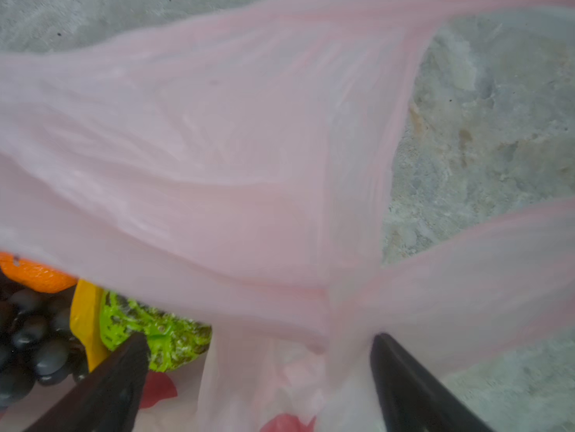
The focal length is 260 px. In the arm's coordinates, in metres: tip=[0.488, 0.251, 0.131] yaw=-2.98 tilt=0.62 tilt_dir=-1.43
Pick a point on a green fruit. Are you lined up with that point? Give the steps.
Green fruit: pixel (156, 337)
Going straight down, the gripper lands at: (254, 291)
Gap right in the image: about -0.055 m
Gap up in the image: about -0.013 m
Image right, in the arm's axes = (cos(yaw), sin(yaw)) = (cos(-2.98), sin(-2.98)) = (-0.987, -0.161)
Image up, in the arm's axes = (-sin(yaw), cos(yaw)) = (0.161, -0.987)
Move = gap right * image right + gap up * image up = -0.055 * (-0.987, -0.161) + (-0.013) * (0.161, -0.987) = (0.052, 0.022) m
New position = tip + move = (0.488, 0.251) + (0.052, 0.022) = (0.540, 0.273) m
Length of the move = sqrt(0.052^2 + 0.022^2) = 0.056 m
Lined up (within 0.02 m)? 0.056 >= 0.02, so no
